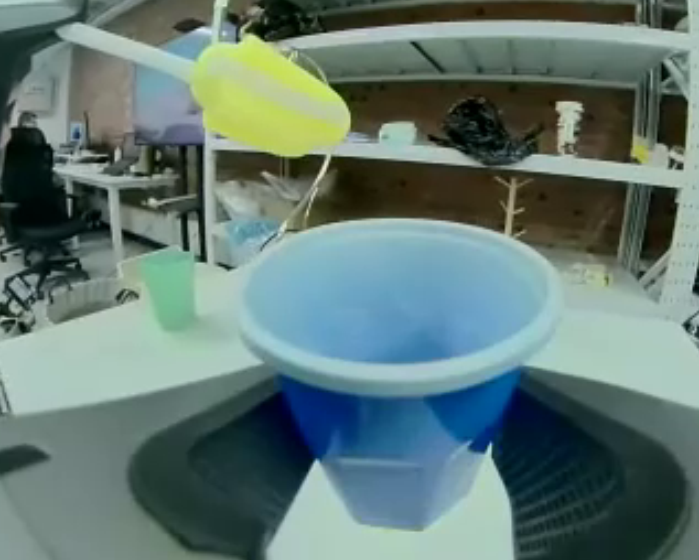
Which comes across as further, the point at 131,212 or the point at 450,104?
the point at 131,212

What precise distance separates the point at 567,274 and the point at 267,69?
4.127ft

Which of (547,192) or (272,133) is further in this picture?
(547,192)

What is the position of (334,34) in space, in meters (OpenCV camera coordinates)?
(-0.092, -0.928, 1.070)

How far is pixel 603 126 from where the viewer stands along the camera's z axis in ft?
3.908

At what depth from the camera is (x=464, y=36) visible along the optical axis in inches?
33.34

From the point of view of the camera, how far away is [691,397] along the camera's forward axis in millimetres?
272

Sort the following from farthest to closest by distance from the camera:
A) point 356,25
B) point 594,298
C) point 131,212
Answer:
point 131,212 → point 356,25 → point 594,298

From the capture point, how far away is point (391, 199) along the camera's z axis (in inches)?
74.51

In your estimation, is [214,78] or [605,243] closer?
[214,78]

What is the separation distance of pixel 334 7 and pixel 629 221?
81.04 inches

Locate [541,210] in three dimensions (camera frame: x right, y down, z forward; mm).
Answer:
(972, -328, 1493)

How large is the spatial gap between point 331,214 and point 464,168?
2.447 ft

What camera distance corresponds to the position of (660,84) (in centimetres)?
93.0

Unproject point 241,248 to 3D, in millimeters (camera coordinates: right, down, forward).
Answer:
(-511, -140, 1577)

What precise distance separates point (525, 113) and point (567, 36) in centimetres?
70.9

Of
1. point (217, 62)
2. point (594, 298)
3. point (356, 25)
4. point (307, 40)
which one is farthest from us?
point (356, 25)

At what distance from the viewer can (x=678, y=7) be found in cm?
74.2

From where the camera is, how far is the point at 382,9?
4.938ft

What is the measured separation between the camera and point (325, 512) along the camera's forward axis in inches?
8.83

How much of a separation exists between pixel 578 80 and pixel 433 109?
0.772 meters

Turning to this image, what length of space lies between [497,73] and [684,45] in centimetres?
92.4

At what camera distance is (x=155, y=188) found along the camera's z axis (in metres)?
2.774
